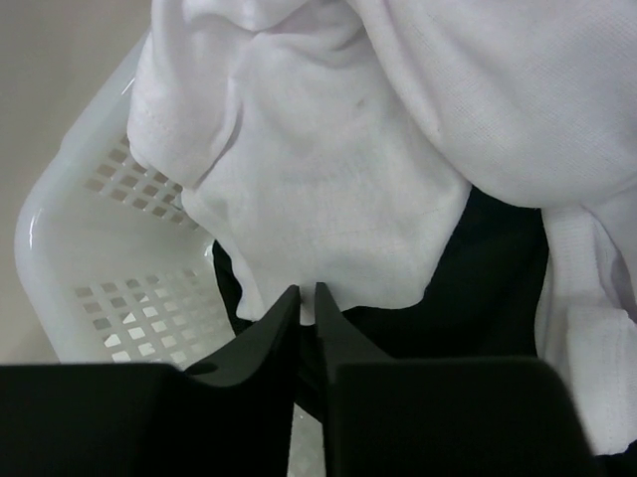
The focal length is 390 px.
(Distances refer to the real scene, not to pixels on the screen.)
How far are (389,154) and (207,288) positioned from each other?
164 millimetres

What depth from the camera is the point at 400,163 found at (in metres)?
0.14

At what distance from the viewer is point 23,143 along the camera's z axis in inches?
11.90

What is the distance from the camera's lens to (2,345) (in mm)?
318

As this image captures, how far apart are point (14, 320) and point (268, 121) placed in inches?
11.28

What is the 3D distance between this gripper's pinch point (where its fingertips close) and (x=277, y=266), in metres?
0.03

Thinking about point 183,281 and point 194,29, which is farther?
point 183,281

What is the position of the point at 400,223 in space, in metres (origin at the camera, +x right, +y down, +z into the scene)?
(0.029, -0.007, 0.140)

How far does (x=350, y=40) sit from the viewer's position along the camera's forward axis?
6.20 inches

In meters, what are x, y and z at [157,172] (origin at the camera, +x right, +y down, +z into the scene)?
(-0.089, -0.038, 0.214)

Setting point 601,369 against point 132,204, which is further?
point 132,204

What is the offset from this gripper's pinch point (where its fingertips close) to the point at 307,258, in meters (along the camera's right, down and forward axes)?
(-0.001, -0.012, 0.015)

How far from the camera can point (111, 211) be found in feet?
0.69

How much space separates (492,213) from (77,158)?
187mm

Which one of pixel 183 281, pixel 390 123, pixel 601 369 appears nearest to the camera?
pixel 601 369

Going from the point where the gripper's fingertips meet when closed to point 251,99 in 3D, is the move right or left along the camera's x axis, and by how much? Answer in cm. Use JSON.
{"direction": "left", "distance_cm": 2.8}

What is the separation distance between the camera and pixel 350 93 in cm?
16.2

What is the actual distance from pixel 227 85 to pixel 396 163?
9.6cm

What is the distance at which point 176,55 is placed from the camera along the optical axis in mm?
174

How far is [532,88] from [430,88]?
2.5 cm

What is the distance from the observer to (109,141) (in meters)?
0.19

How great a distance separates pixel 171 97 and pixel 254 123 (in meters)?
0.04

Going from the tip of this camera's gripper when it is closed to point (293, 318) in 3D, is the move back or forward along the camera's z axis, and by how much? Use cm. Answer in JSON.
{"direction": "back", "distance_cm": 3.7}

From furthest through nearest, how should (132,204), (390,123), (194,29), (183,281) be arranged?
(183,281) > (132,204) > (194,29) > (390,123)

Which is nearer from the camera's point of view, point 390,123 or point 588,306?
point 588,306

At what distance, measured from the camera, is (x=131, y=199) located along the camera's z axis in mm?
215

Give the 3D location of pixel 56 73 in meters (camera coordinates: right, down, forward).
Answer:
(-0.196, -0.126, 0.287)
